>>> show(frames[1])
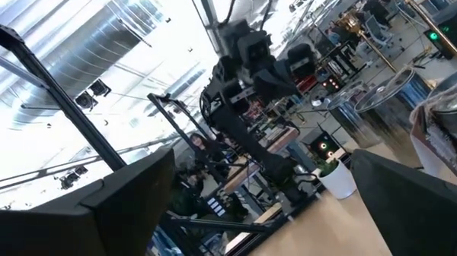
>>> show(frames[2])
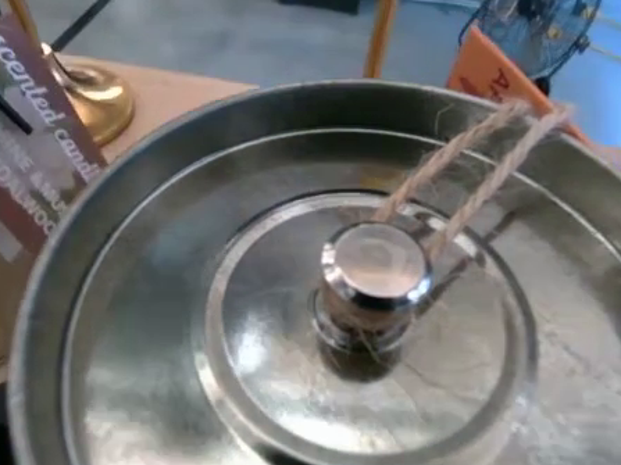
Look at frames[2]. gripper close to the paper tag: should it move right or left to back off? right
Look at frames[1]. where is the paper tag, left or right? right
